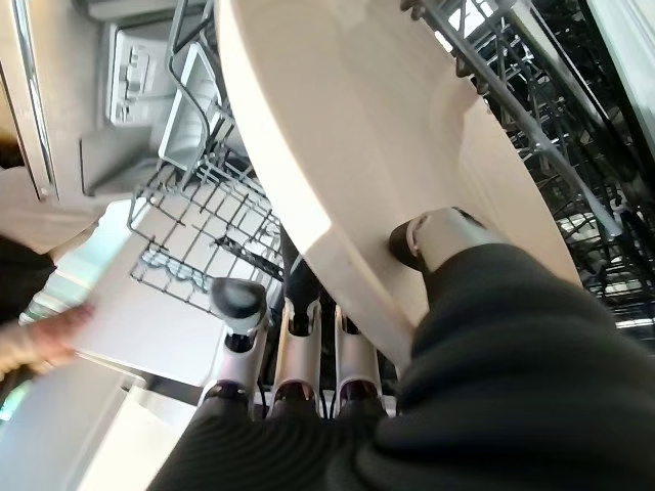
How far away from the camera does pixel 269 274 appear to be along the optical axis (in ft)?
1.516

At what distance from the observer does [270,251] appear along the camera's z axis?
467 mm

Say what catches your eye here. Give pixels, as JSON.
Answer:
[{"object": "plate", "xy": [379, 174]}]

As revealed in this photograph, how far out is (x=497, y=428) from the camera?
0.144 ft
